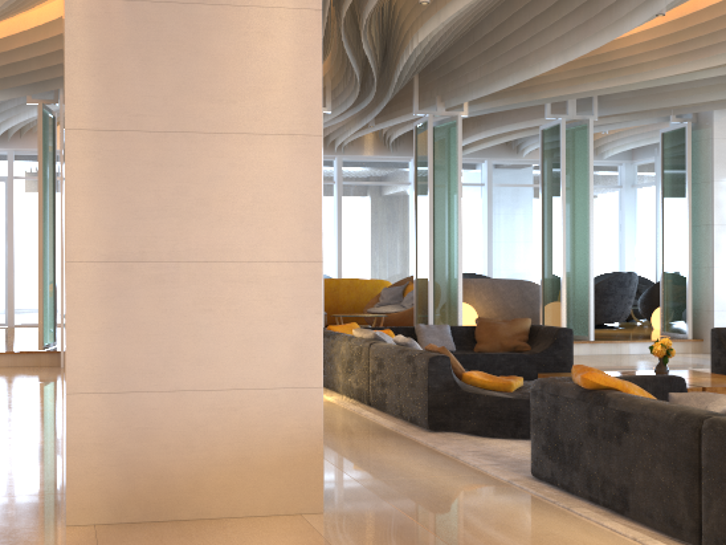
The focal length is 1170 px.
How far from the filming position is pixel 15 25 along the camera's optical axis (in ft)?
43.4

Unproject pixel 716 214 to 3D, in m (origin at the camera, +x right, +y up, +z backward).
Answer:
(5.10, 0.84, -17.13)

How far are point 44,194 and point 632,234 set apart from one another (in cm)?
1389

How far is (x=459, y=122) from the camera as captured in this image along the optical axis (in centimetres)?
1645

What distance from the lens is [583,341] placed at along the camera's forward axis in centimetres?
1691

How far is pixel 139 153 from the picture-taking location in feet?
18.4

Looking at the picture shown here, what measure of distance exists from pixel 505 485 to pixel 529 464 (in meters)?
0.68

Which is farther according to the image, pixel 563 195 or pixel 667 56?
pixel 563 195

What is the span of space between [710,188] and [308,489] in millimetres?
12778

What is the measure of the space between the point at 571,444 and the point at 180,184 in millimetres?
2434

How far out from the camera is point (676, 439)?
5.15 meters

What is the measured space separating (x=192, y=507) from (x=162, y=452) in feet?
1.00

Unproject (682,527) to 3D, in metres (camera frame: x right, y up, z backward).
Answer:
(1.38, -1.10, -5.10)

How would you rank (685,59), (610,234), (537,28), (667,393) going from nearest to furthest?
1. (667,393)
2. (537,28)
3. (685,59)
4. (610,234)

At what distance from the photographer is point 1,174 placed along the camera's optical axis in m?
22.0

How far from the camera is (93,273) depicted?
5.55m

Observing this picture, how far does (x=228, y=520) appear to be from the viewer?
5662 mm

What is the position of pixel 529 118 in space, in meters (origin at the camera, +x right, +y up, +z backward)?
(2.62, 2.42, -18.58)

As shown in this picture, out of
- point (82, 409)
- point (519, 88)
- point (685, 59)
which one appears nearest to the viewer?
point (82, 409)

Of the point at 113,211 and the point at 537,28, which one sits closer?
the point at 113,211

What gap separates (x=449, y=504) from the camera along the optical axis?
6.06 metres

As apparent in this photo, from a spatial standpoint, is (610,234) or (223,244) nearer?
(223,244)

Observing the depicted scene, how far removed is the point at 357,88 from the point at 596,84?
306cm
